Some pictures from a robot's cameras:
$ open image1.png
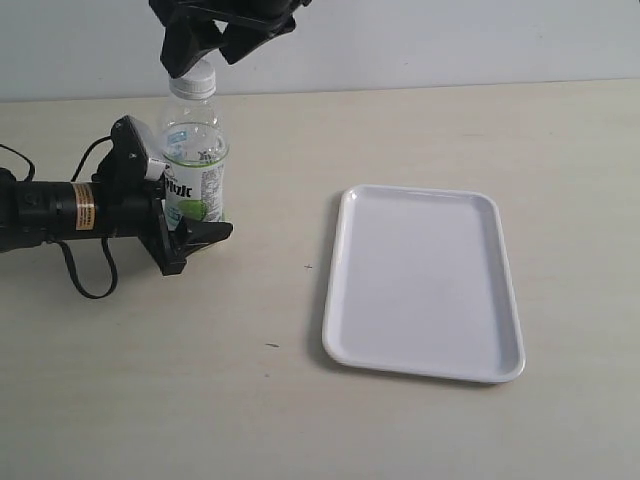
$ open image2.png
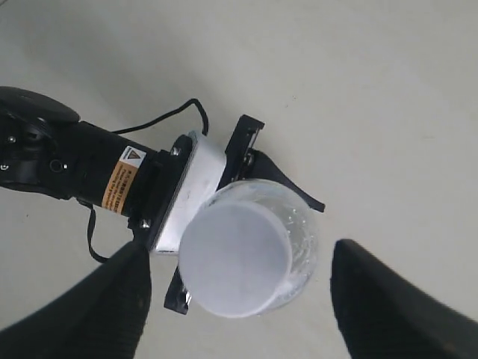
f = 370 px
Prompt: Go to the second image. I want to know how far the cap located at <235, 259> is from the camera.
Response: around 4.5 in

